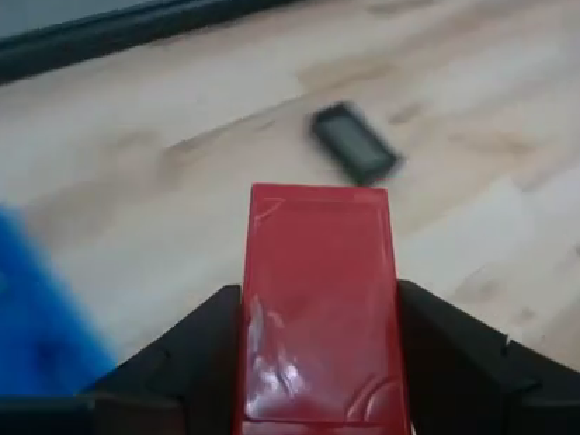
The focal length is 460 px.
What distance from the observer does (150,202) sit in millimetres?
275

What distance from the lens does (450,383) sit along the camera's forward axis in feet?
0.240

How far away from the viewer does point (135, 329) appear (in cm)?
23.4

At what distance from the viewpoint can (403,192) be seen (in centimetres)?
31.9

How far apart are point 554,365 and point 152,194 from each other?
0.813 feet

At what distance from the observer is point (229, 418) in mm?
83

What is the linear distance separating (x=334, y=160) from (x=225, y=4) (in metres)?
0.164

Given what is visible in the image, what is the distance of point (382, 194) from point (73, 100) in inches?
10.38

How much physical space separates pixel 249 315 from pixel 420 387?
36 mm

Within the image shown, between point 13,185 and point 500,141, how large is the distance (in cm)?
35.0

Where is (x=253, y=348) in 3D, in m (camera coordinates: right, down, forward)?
(-0.007, 0.026, 0.090)

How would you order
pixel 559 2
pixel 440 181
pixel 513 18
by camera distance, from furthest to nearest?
pixel 559 2 → pixel 513 18 → pixel 440 181

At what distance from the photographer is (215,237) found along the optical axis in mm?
271

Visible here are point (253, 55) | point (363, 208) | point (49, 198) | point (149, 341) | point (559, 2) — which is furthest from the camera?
point (559, 2)

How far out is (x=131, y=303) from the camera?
241mm

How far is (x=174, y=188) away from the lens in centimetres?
28.4

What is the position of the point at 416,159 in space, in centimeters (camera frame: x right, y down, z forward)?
(9.3, -4.3, 33.9)

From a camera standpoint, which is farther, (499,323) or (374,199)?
(499,323)

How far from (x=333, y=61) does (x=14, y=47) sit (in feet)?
0.769

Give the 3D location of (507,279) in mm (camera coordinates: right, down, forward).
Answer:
(141, 41, 298)

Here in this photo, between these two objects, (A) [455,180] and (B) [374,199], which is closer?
(B) [374,199]

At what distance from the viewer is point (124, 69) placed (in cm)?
32.7

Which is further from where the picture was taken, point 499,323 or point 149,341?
point 499,323
